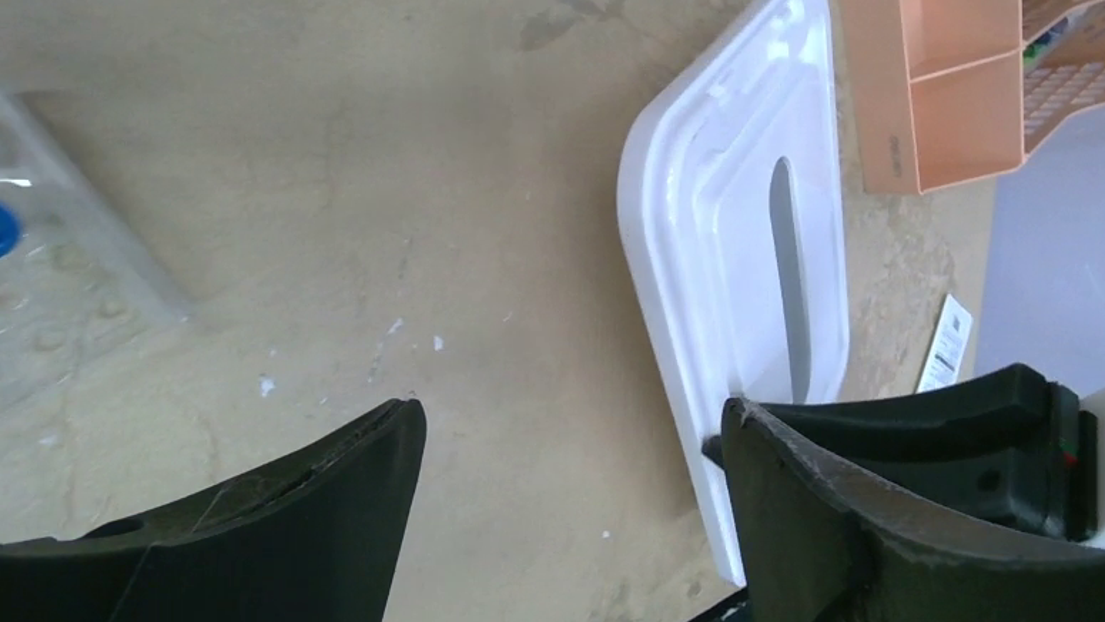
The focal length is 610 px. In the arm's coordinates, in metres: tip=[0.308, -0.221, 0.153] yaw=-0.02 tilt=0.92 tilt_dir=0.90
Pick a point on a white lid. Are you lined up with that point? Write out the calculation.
White lid: at (729, 173)
Going straight down, the gripper lands at: (370, 328)
Offset right in the image ≈ 0.123 m
Offset up in the image ≈ 0.065 m
Image right, in the arm's axes = (cos(yaw), sin(yaw)) = (cos(-0.02), sin(-0.02)) = (1.000, -0.020)
Image up, in the arm's axes = (-sin(yaw), cos(yaw)) = (0.020, 1.000)
Move = offset right × image right + offset up × image up = 0.123 × (1.000, -0.020) + 0.065 × (0.020, 1.000) = (0.124, 0.063) m
New position = tip + move = (0.308, -0.221) + (0.124, 0.063) = (0.432, -0.158) m
Length of the move = √(0.124² + 0.063²) = 0.139 m
Lined up (within 0.02 m)? 0.139 ≥ 0.02, so no
